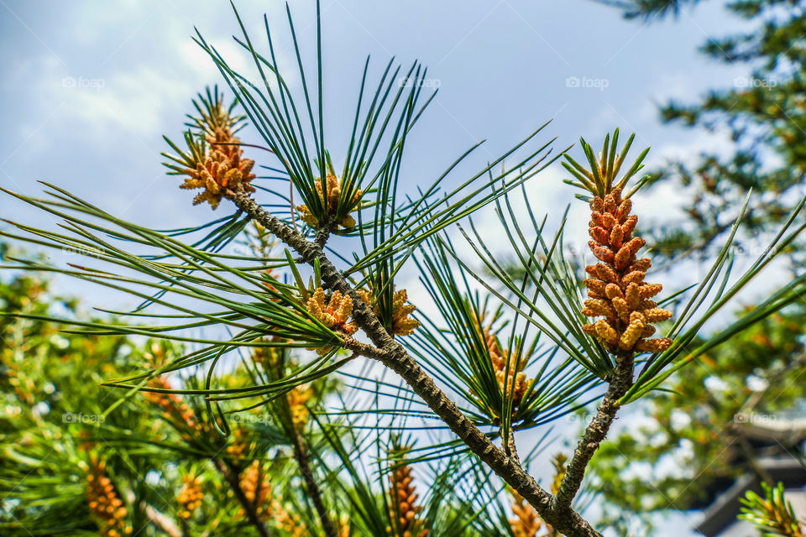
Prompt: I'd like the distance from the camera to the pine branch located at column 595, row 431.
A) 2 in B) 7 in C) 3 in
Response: B

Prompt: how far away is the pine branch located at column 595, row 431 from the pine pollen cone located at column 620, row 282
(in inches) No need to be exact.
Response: 2 in

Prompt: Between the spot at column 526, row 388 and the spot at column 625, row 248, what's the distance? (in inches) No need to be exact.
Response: 3 in

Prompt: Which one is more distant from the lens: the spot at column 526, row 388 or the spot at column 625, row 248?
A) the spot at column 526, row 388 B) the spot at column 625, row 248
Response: A

